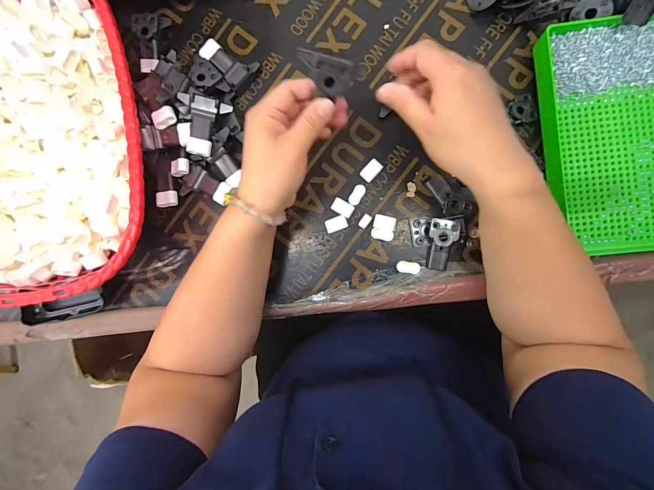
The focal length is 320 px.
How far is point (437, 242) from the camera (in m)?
0.37
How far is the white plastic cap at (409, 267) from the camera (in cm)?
38.3
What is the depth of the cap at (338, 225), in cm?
39.5
